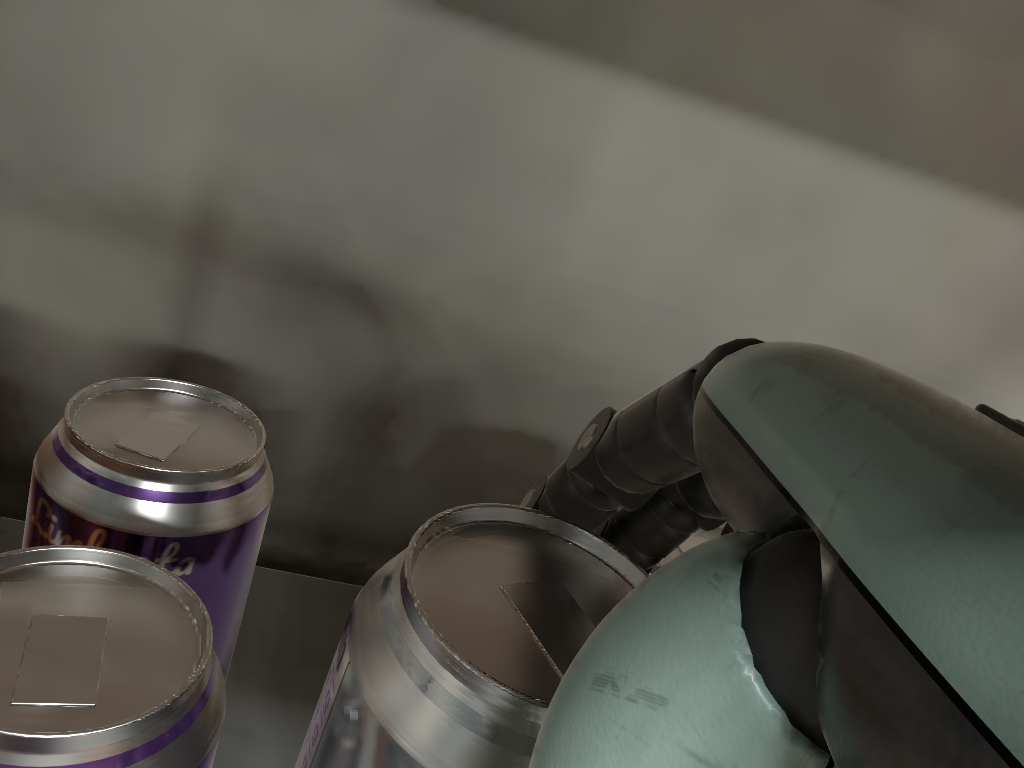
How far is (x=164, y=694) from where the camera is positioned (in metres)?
0.171

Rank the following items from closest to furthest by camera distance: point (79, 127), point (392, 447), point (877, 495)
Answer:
point (877, 495) < point (79, 127) < point (392, 447)

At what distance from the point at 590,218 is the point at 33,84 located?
22.2 cm

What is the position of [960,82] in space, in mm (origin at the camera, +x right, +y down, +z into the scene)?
(187, -126, 372)

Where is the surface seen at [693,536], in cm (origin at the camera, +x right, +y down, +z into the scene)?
(6.1, 5.1, 29.8)

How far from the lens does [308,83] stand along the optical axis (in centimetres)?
34.5

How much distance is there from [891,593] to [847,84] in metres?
0.344

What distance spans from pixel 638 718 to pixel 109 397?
0.221m

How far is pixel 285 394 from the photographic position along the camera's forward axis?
0.396 meters

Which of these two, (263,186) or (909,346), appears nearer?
(263,186)

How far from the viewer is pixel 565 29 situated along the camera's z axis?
1.138 feet

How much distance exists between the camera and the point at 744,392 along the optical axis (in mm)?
116

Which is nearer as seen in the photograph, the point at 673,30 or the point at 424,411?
the point at 673,30

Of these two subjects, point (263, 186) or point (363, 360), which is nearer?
point (263, 186)

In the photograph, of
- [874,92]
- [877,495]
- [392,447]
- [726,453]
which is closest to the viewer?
[877,495]

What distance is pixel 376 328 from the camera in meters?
0.388

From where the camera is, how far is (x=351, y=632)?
6.27 inches

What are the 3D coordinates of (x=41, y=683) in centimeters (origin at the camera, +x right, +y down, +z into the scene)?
(-8.6, 5.5, 16.3)

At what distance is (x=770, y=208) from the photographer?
1.264 feet

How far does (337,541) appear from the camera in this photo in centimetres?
43.0

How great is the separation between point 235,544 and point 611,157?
21.7 centimetres

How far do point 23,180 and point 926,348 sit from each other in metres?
0.399

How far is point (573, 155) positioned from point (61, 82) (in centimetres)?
19.8
